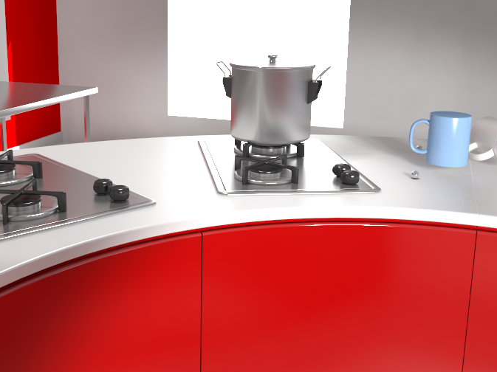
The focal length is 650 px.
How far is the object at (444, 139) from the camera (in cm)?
131.8
